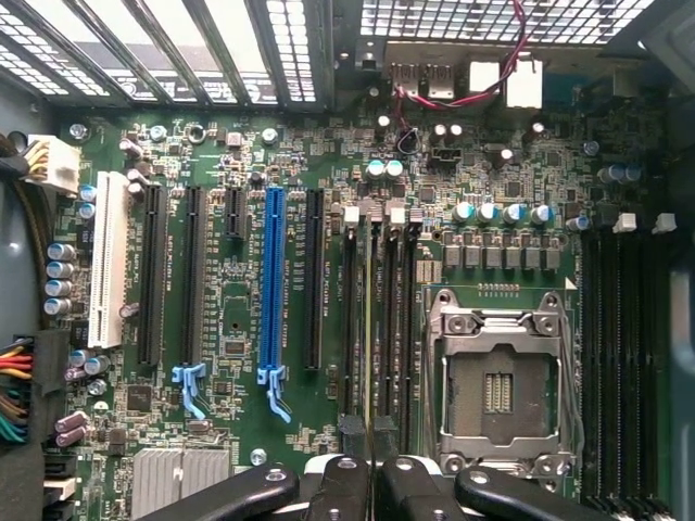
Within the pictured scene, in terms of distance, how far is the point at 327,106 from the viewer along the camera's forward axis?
0.221m

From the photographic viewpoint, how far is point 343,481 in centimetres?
9.0

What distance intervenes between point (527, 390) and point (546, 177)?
11.2 centimetres

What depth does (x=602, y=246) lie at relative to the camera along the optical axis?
223mm

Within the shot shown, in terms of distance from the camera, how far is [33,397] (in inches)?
7.57

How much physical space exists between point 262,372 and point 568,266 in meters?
0.167

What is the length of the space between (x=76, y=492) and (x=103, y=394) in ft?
0.164

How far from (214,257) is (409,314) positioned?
105mm

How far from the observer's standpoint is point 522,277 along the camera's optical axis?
0.223m

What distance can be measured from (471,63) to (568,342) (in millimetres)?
147

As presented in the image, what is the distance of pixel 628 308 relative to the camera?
0.221 meters

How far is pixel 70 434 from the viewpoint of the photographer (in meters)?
0.207

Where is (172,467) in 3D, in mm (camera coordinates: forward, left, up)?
(208, 86, -99)

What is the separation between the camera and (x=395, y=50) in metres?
0.198

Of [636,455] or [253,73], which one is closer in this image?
[253,73]

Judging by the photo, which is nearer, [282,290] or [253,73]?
[253,73]

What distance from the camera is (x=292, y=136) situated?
8.90 inches

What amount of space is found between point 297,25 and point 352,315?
131 mm

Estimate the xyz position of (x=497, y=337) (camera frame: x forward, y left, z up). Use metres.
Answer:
(0.214, -0.076, -0.036)

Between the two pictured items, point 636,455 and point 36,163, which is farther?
point 636,455

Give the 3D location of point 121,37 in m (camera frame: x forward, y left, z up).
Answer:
(0.164, 0.088, 0.089)
